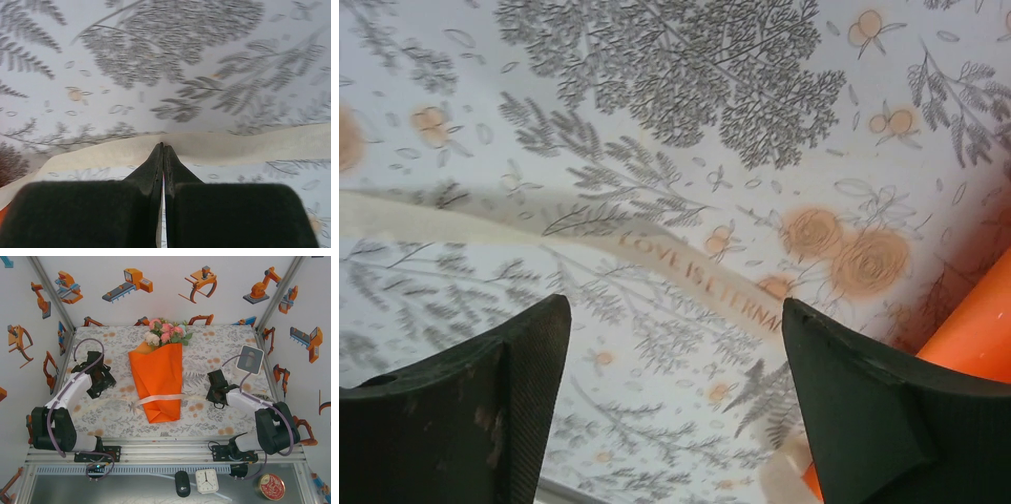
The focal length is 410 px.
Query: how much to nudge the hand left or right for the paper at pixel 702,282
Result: 1.5cm right
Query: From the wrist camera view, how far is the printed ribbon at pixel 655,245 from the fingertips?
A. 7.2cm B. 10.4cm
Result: A
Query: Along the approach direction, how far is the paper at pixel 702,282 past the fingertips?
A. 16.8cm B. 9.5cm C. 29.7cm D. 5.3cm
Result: D
